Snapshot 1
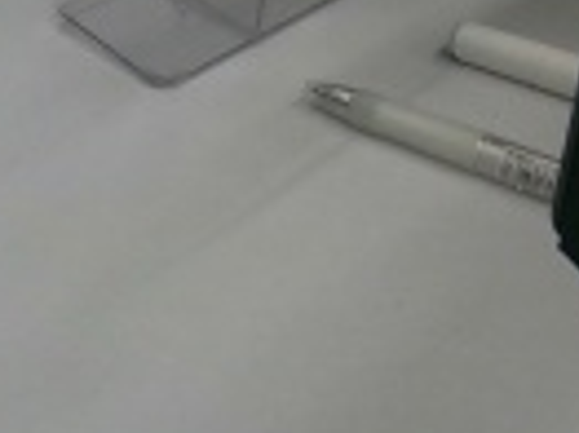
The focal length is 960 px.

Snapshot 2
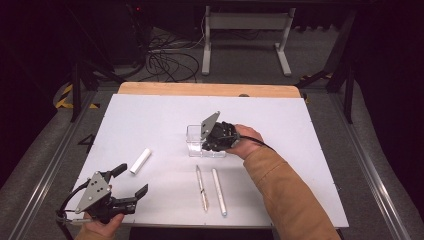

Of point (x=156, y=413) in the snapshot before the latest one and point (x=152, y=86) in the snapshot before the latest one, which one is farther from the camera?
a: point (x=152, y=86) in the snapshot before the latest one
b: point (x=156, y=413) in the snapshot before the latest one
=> a
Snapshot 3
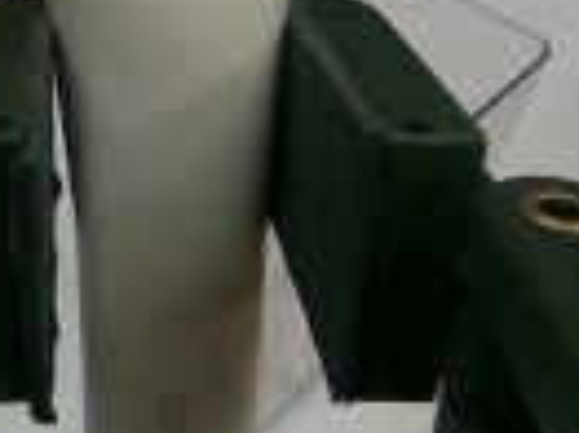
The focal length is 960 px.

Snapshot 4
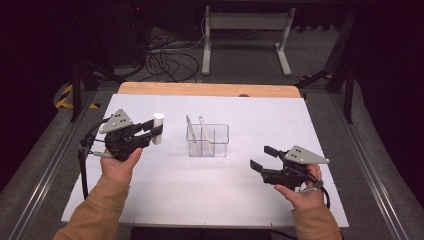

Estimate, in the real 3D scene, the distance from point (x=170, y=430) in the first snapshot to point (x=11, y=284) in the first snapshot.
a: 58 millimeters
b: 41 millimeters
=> a
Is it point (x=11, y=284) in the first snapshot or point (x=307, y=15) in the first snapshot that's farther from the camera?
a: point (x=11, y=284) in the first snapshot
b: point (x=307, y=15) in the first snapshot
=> b
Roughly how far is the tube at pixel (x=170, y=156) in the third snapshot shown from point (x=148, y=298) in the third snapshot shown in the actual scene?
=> 16 millimeters
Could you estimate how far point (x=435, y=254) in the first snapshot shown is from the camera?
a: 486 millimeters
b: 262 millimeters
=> b
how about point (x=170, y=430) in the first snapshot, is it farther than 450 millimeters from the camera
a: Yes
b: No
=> b
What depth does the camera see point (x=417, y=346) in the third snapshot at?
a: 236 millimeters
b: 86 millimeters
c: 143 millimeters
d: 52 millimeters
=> b
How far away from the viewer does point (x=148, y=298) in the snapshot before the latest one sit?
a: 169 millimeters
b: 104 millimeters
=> b
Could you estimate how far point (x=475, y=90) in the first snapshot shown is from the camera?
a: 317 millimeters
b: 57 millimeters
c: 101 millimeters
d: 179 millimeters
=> a
